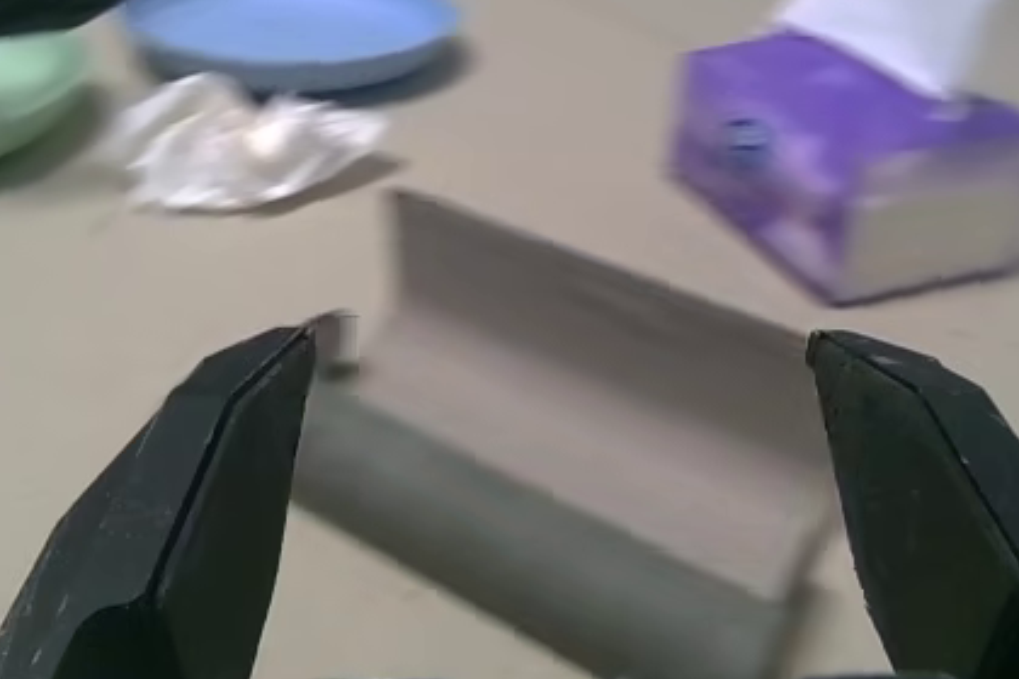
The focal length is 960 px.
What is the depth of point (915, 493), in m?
0.095
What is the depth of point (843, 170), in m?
0.334
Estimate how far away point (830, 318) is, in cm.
34.4
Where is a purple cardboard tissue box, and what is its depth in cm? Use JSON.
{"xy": [877, 187], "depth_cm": 33.5}
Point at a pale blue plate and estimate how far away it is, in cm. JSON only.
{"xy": [285, 25], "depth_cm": 56.4}
